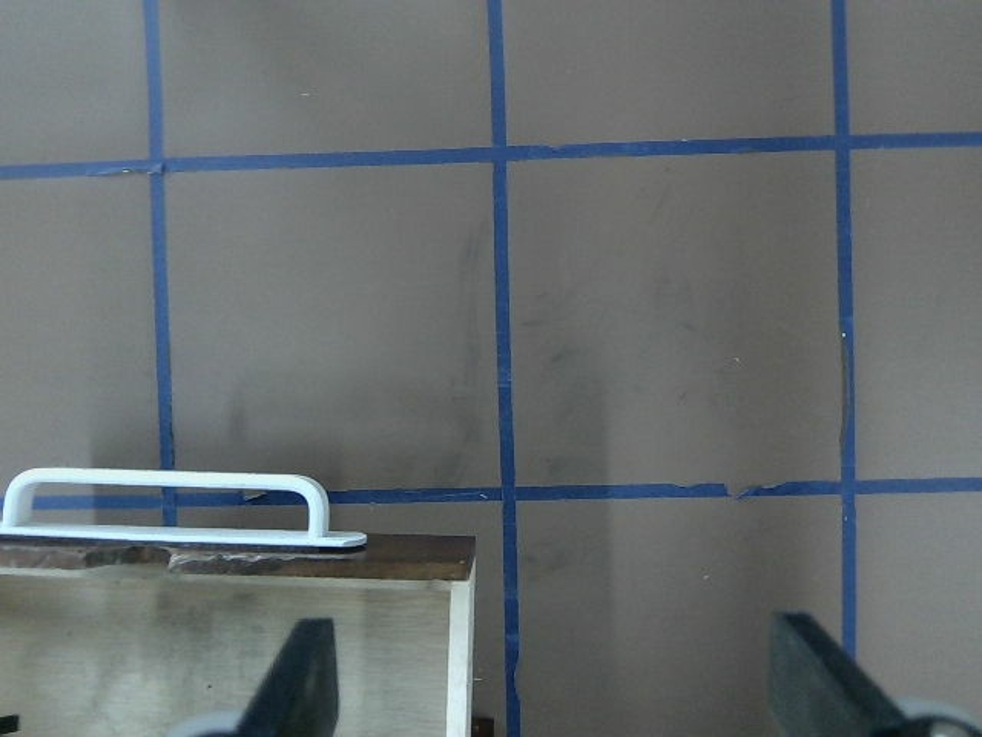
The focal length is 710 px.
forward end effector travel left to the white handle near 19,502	19.3 centimetres
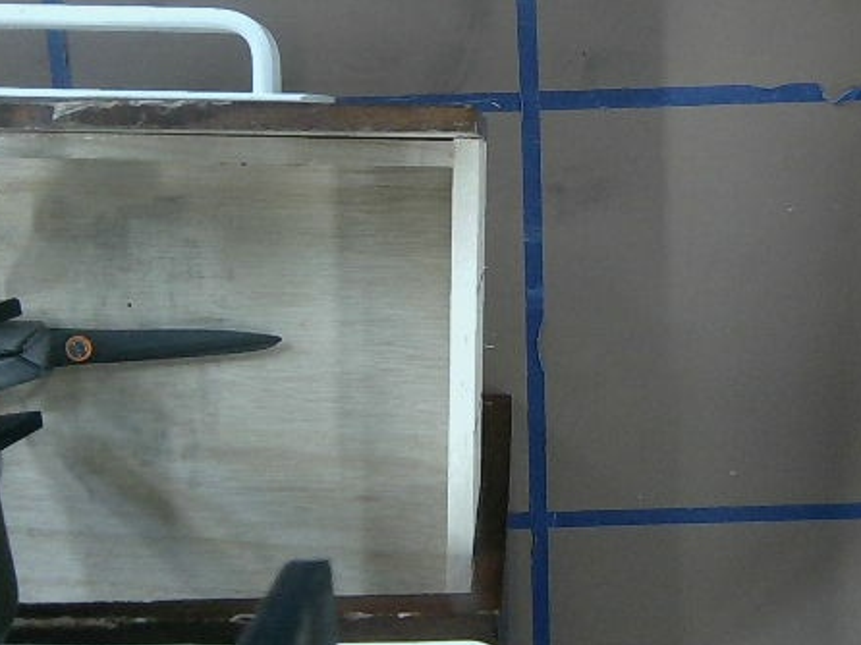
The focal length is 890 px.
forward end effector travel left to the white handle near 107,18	16.7 centimetres
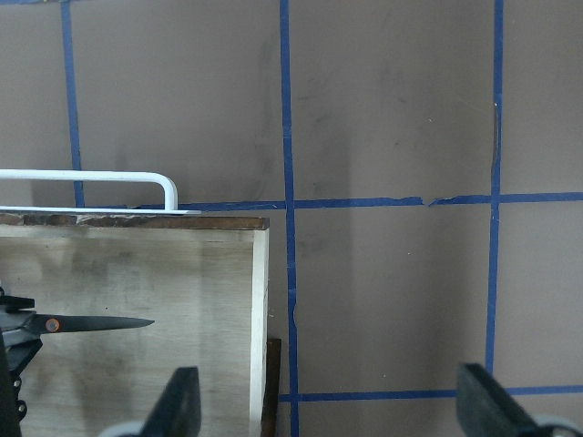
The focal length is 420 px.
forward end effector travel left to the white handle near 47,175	18.2 centimetres
